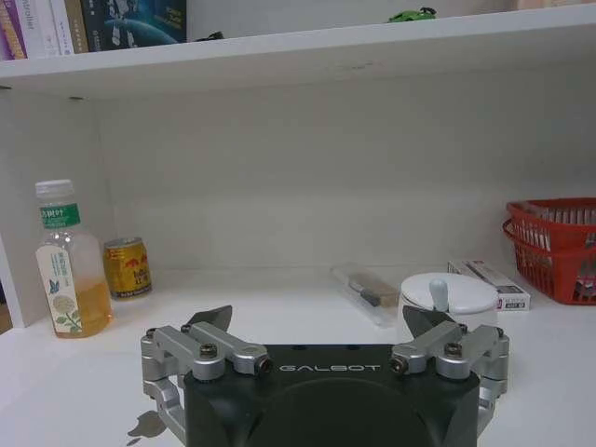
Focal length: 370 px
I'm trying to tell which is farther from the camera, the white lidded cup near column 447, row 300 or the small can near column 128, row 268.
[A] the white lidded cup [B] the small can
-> [B] the small can
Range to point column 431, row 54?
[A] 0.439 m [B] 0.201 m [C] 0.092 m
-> [A] 0.439 m
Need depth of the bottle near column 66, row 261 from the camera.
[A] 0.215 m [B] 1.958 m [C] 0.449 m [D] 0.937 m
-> [C] 0.449 m
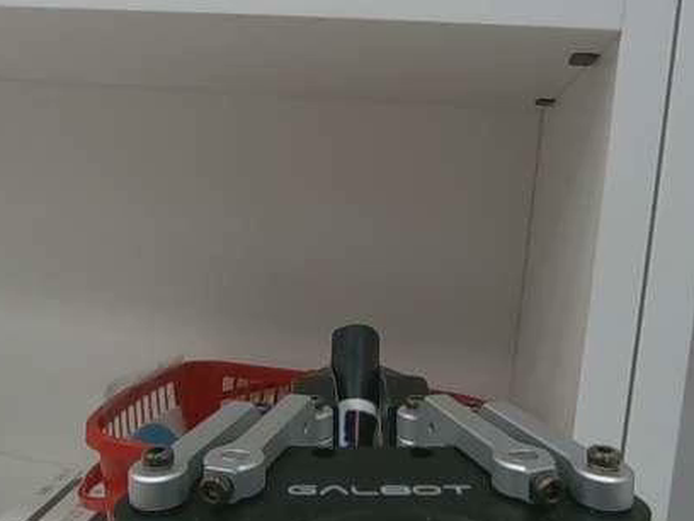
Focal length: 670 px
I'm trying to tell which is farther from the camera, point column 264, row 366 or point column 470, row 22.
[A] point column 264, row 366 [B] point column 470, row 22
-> [A] point column 264, row 366
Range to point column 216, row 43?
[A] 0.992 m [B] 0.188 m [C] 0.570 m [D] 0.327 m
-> [D] 0.327 m
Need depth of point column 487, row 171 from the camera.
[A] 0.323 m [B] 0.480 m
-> [B] 0.480 m
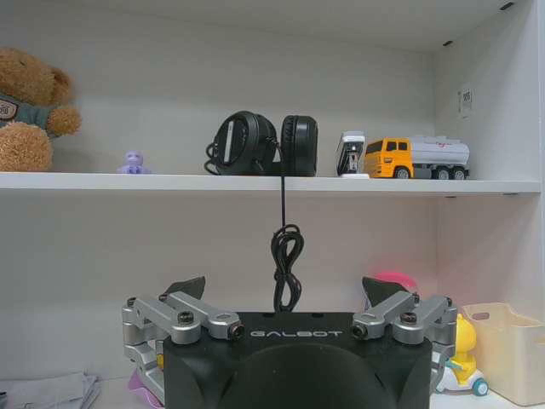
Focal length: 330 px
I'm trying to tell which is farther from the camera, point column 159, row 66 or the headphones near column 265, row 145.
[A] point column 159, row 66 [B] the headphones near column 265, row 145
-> [A] point column 159, row 66
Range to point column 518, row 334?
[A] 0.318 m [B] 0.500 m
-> [B] 0.500 m
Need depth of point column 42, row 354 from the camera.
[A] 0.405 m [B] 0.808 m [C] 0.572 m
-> [C] 0.572 m
